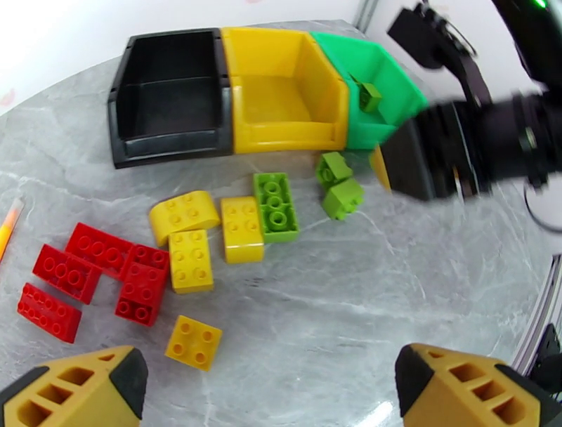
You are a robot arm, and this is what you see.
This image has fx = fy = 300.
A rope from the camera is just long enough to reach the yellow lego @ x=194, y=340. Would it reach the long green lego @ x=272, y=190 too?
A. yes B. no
B

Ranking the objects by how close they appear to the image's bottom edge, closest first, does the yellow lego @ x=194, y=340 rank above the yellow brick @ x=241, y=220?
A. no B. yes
B

